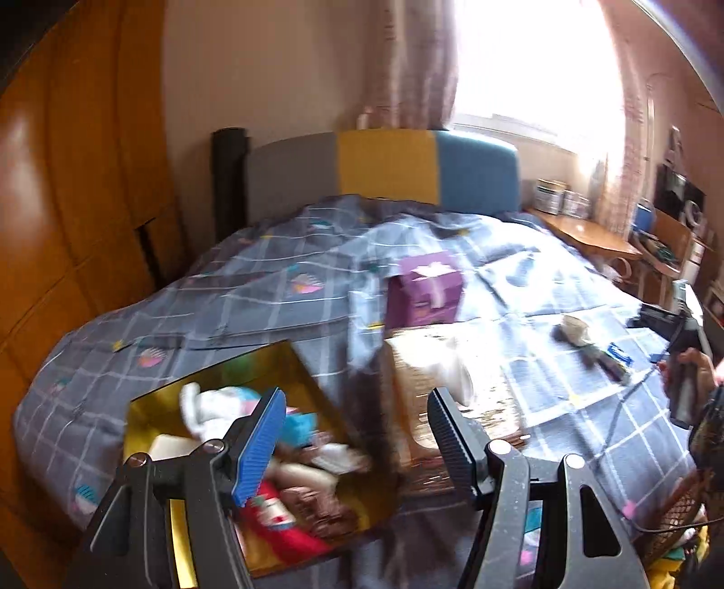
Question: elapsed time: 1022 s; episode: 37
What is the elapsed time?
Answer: 1022 seconds

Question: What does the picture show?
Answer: Two black robot arms reach over a bed with a plaid cover, where a gold box of rolled cloth items, a shiny gold package and a purple box with a bow sit.

Question: For this image, is the purple tissue box at pixel (424, 291) less than 180 millimeters away from the camera? Yes or no?
Answer: no

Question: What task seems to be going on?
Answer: The robot arms seem to be sorting or packing small cloth items in a box.

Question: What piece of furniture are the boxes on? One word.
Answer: Bed

